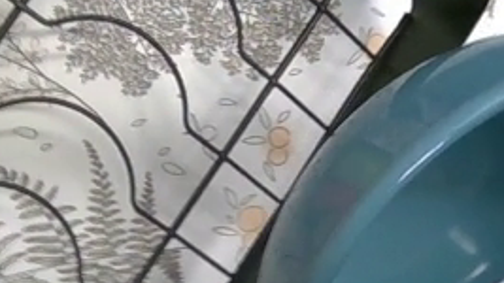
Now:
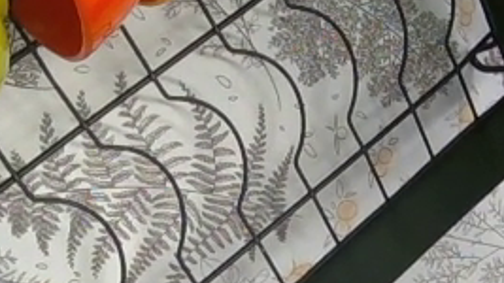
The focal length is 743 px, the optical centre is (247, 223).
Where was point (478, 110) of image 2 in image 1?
[391, 35]
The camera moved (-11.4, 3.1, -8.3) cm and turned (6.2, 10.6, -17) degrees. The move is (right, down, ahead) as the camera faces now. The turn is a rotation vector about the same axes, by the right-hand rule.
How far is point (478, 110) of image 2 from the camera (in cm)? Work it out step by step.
Same point in image 1: (391, 35)
Lens distortion: small
Without the rotation = (391, 35) rotated by (-6.2, -10.6, 17) degrees = (287, 149)
Shift in x = 287 − 478 = -191 px
Pixels from centre = 287 − 247 = 40 px
Depth = (focal length × move right − pixels from centre × move ahead) ÷ shift = (743 × (-11.4) − 40 × (-8.3)) ÷ (-191) = (-8470.2 − (-332)) ÷ (-191) = -8138.2 ÷ (-191) = 42.6 cm
